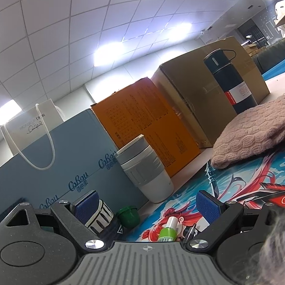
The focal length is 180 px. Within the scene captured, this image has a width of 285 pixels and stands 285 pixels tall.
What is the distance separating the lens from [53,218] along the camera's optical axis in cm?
8.0

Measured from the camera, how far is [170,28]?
3723 mm

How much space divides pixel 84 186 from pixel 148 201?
0.157m

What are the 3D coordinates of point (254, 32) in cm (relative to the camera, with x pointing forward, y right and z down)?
(466.8, 412.6, -418.4)

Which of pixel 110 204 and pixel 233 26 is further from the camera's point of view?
pixel 233 26

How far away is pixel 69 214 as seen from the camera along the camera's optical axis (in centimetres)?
7.8

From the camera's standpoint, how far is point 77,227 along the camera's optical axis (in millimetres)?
67

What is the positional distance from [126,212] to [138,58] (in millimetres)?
4793

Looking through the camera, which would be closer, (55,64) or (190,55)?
(190,55)

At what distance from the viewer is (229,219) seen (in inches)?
2.76

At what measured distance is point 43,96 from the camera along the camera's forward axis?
124.23 inches

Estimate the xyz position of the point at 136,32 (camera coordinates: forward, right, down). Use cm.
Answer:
(315.3, -13.7, -225.5)

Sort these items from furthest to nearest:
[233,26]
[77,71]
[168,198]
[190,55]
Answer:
[233,26] > [77,71] > [190,55] > [168,198]

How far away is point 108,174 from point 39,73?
2.853m

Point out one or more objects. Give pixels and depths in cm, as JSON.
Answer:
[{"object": "green tube", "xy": [167, 232], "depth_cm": 21.3}, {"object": "printed mat", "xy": [283, 167], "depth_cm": 18.6}]

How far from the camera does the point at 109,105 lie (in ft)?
1.529

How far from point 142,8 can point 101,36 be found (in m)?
0.861

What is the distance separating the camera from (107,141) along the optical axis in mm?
415
